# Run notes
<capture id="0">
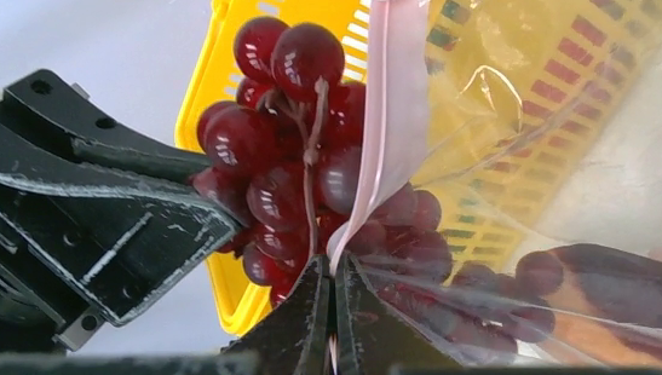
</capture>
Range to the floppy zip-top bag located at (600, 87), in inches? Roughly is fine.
13 inches
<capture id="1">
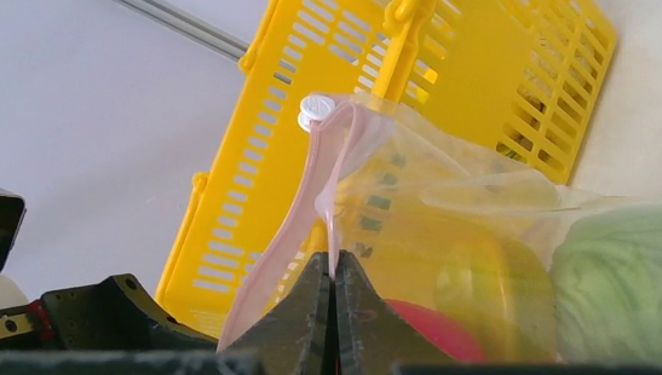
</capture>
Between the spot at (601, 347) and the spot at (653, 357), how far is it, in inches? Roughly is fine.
1 inch
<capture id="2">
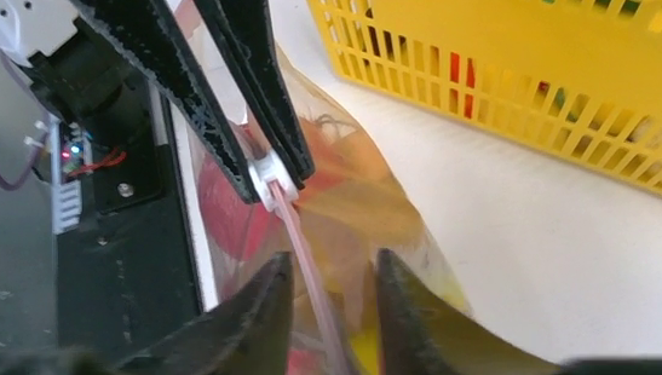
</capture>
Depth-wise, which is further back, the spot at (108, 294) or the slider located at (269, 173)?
The spot at (108, 294)
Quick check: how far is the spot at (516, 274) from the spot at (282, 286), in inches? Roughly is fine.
14 inches
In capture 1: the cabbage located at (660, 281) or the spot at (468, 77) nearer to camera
The cabbage located at (660, 281)
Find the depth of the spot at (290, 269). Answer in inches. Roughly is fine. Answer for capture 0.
7 inches
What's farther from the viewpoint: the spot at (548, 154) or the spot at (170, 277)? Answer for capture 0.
The spot at (548, 154)
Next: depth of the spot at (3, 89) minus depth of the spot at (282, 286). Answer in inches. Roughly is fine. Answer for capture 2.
20 inches
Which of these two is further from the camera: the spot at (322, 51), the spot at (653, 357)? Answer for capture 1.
The spot at (322, 51)
